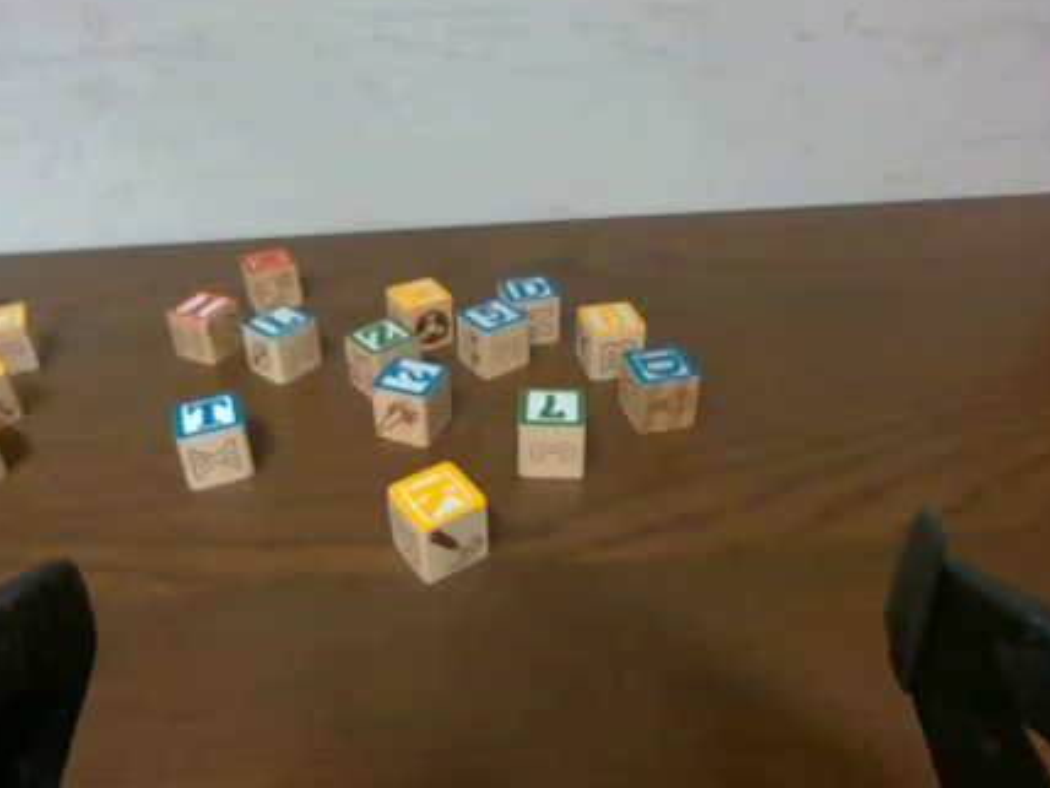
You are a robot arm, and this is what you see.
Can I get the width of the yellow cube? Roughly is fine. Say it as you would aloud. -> four centimetres
